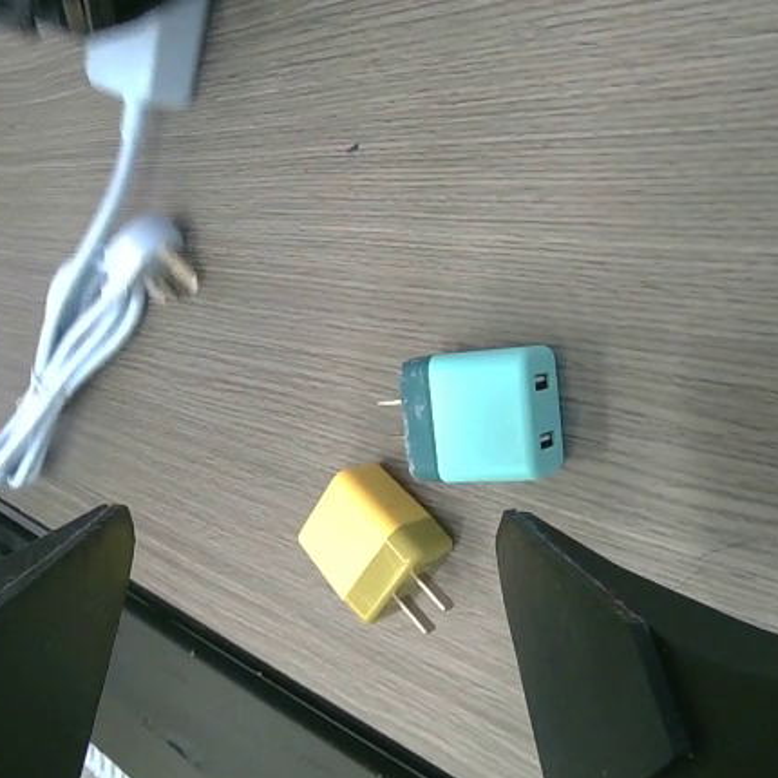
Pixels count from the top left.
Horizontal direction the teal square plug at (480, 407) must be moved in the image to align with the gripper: left.
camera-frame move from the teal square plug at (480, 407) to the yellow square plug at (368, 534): 3 centimeters to the left, 4 centimeters down and 4 centimeters forward
